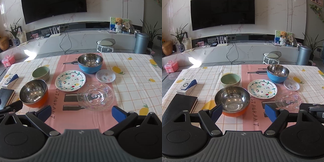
1. Order the orange steel bowl at <33, 93> and the blue steel bowl at <90, 63> by distance to the camera: which is closest?
[A] the orange steel bowl [B] the blue steel bowl
A
2. Which one is more distant from the lens: the painted white plate at <70, 80> or the surface at <10, 40>?
[A] the painted white plate at <70, 80> [B] the surface at <10, 40>
B
3. How far from the camera would you say the surface at <21, 120> is?
[A] 0.103 meters [B] 0.145 meters [C] 0.074 meters [D] 0.052 meters
C
4. What distance separates the small white dish at <105, 76> from the camera?
[A] 0.451 meters [B] 0.260 meters
A
